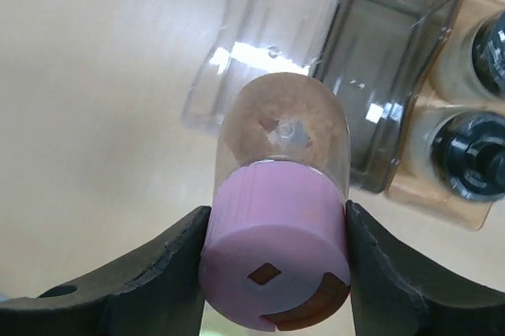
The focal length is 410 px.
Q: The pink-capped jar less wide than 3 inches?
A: Yes.
